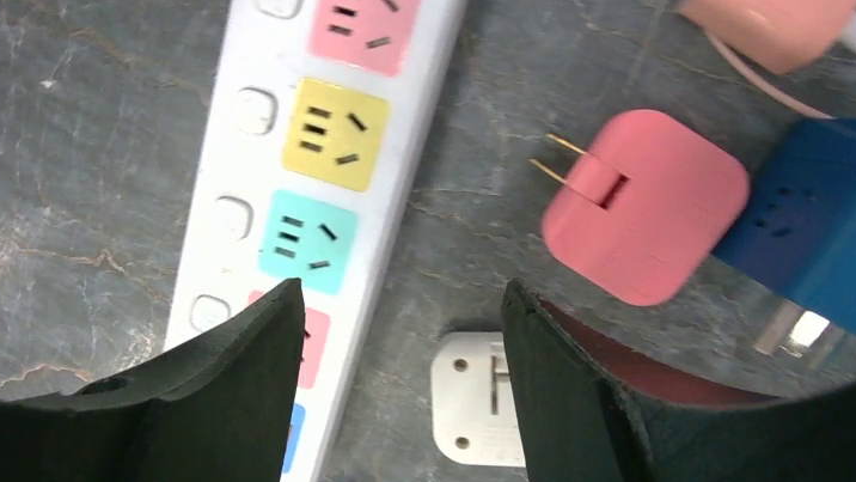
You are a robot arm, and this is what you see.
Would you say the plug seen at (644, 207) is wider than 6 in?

no

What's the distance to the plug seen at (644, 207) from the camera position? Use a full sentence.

Looking through the camera, the plug seen at (644, 207) is about 7.4 in away.

